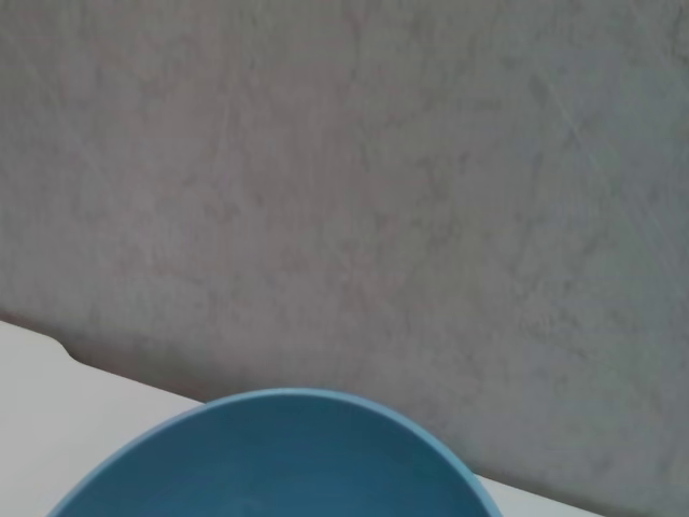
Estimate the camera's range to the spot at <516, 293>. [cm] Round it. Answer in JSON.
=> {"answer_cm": 49}
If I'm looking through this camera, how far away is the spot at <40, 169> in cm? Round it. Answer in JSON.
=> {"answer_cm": 60}
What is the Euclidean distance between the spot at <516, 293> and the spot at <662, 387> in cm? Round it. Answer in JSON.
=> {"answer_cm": 12}
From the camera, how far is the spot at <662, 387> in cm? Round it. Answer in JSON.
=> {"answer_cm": 48}
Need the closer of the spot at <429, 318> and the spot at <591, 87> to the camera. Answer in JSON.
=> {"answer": "spot at <591, 87>"}
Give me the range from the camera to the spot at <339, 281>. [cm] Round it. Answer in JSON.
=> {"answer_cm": 54}
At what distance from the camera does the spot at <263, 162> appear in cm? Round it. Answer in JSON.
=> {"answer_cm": 52}
